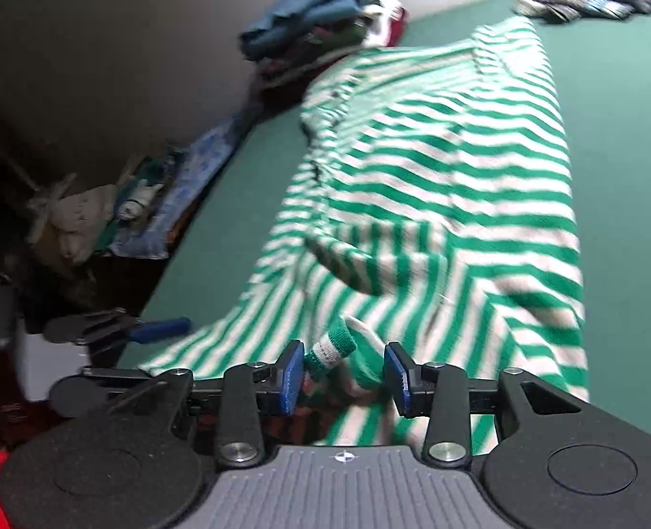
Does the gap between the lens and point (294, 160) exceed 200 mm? yes
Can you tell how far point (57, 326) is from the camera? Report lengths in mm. 255 mm
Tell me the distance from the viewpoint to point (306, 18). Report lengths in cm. 42.9 cm
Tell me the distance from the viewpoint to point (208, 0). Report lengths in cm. 61.7 cm
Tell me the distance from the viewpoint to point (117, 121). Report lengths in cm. 104.4 cm
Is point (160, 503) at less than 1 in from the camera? no
